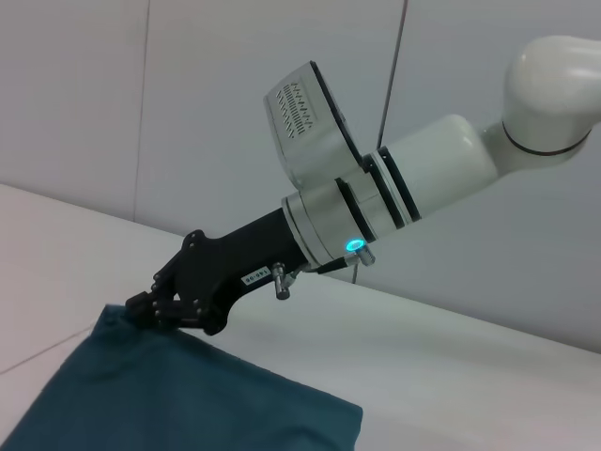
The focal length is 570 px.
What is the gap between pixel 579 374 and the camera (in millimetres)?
669

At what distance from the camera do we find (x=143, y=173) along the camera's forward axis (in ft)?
3.111

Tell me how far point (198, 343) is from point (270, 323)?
0.117m

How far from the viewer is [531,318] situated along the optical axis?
2.565 feet

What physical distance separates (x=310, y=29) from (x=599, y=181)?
0.430 m

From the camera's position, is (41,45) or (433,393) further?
(41,45)

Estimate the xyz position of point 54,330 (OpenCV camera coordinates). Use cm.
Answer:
(-23.7, 10.0, 57.1)

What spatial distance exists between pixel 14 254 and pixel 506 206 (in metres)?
0.645

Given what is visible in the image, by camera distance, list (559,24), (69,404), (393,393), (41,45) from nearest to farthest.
(69,404), (393,393), (559,24), (41,45)

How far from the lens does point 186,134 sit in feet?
2.974

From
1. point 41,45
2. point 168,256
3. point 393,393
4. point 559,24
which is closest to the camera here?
point 393,393

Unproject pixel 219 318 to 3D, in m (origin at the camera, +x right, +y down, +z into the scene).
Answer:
(-0.065, 0.078, 0.495)

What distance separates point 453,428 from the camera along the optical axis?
515 millimetres

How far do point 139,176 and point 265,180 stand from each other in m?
0.226

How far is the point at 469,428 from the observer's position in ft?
1.702

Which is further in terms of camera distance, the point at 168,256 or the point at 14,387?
the point at 168,256

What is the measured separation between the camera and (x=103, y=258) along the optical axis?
777mm

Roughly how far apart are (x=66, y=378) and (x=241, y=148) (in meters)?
0.480

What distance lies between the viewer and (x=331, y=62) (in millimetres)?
806

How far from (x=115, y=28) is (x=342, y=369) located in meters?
0.654

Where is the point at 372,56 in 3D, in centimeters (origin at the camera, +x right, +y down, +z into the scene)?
(10.7, -23.6, 78.5)

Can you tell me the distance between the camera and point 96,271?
73.3 centimetres

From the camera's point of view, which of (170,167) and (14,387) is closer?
(14,387)
